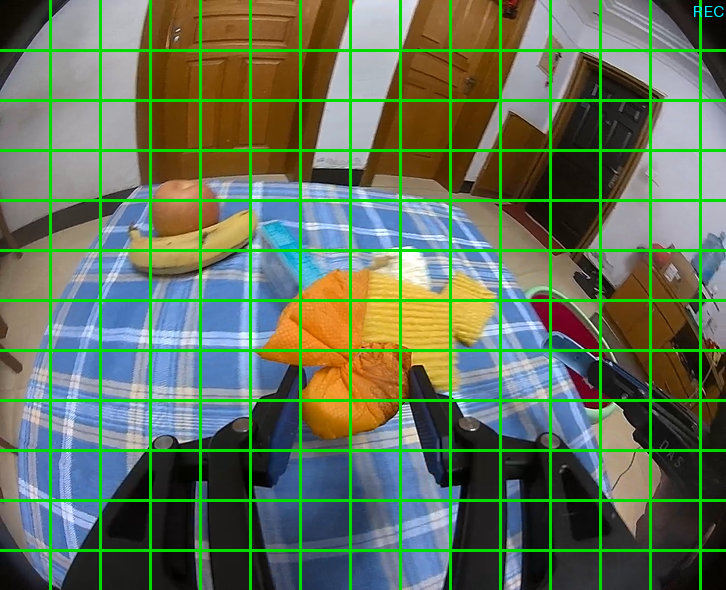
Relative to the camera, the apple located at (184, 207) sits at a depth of 0.21m.
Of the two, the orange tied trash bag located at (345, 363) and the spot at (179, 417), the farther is the spot at (179, 417).
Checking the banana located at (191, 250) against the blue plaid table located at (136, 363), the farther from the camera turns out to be the banana.
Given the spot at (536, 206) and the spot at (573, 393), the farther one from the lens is the spot at (536, 206).
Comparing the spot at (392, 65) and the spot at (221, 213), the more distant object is the spot at (392, 65).
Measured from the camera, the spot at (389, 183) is 1.92m away.
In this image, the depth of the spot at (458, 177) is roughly 2.08m.
